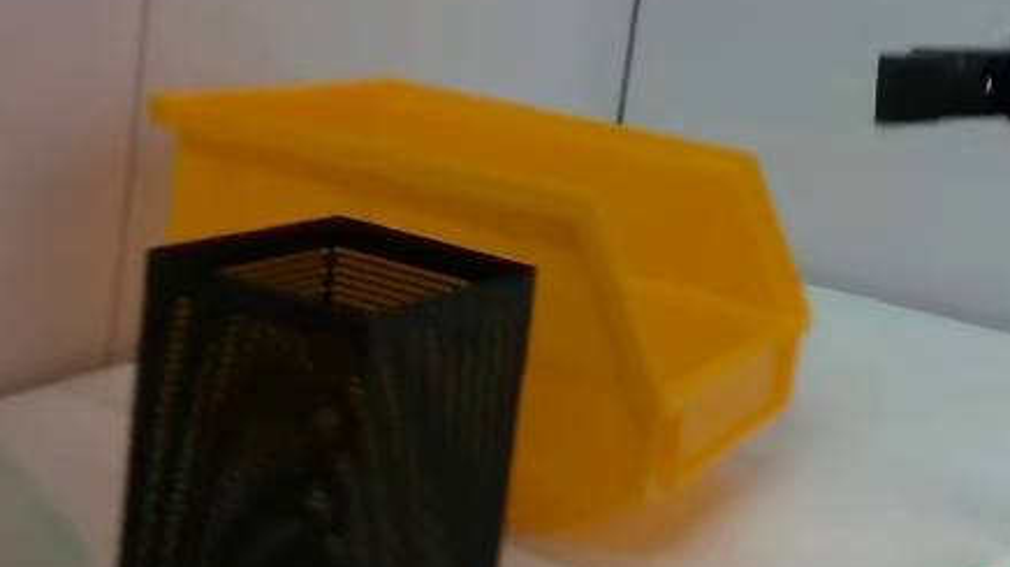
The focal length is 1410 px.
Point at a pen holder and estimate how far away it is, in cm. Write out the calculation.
Location: (327, 454)
Edges: (132, 434), (510, 471)
Size in pixels = √((510 - 132)² + (471 - 434)²) = 380 px
True size ≈ 9.5 cm
Distance from the camera = focal length · true size / size in pixels = 1410 · 9.5 / 380 = 35.2 cm
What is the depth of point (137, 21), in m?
0.561
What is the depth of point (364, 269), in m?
0.406
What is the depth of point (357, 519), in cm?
32.9
